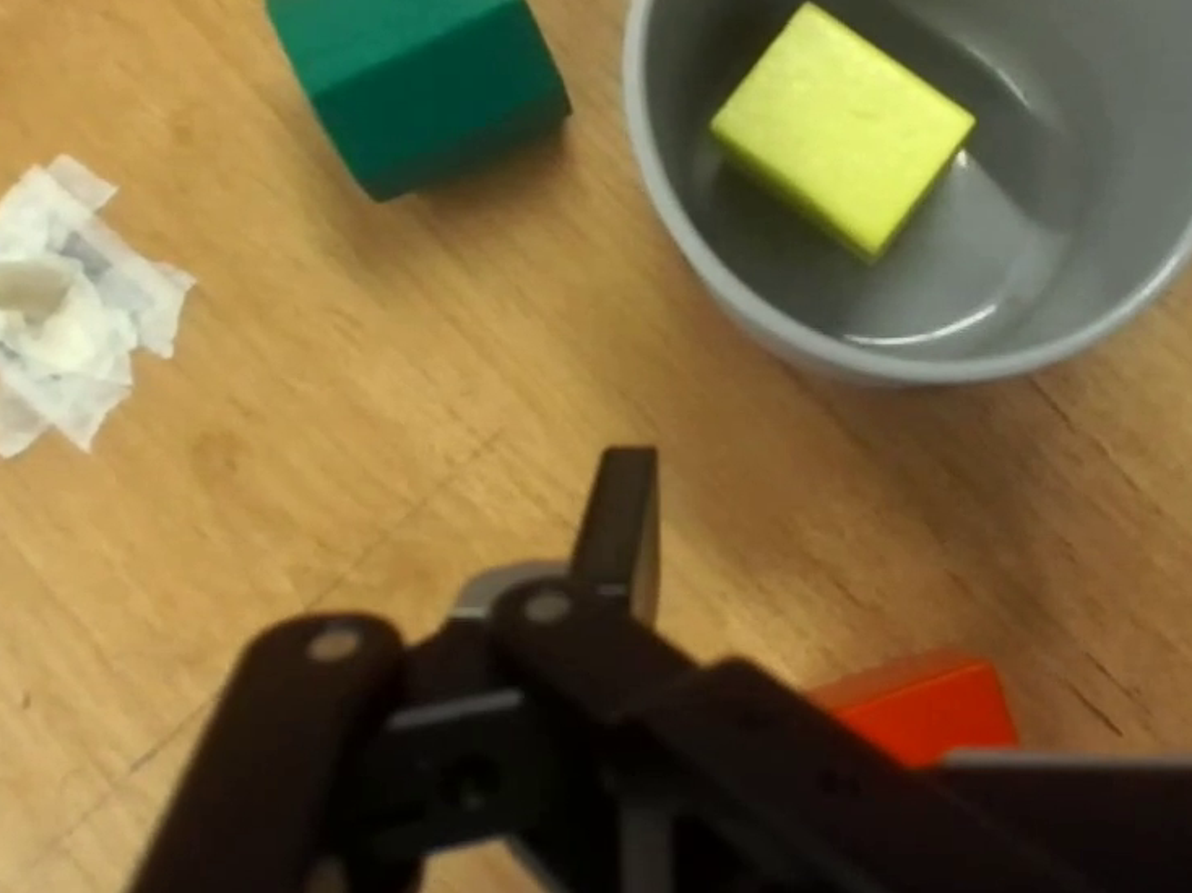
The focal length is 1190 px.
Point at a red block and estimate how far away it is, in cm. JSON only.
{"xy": [929, 710], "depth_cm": 17.7}
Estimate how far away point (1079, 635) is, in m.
0.209
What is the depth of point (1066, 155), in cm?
21.6
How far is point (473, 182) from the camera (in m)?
0.218
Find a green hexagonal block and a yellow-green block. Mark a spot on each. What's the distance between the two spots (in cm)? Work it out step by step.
Green hexagonal block: pixel (421, 56), depth: about 18.3 cm
Yellow-green block: pixel (843, 124), depth: about 18.8 cm
Gap across the image: about 6.6 cm
Depth gap = 18.8 - 18.3 = 0.5 cm
Distance = sqrt(gap across the image^2 + depth gap^2) = sqrt(6.6^2 + 0.5^2) = 6.6 cm
